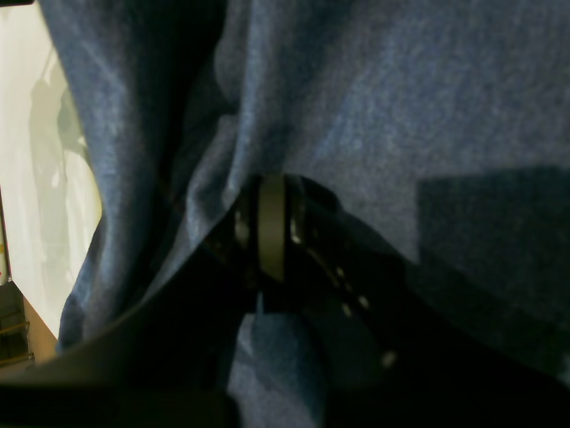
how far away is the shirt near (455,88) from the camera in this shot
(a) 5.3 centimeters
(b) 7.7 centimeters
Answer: b
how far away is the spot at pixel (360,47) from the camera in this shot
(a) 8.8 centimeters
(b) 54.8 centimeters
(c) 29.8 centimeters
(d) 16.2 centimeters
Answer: a
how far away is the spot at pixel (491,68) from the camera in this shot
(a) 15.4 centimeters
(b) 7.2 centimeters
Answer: b
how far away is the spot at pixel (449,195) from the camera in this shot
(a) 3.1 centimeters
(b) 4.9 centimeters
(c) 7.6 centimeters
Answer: c
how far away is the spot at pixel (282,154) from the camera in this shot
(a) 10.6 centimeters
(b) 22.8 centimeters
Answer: a
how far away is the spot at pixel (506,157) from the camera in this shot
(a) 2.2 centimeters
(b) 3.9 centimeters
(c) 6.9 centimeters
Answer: c
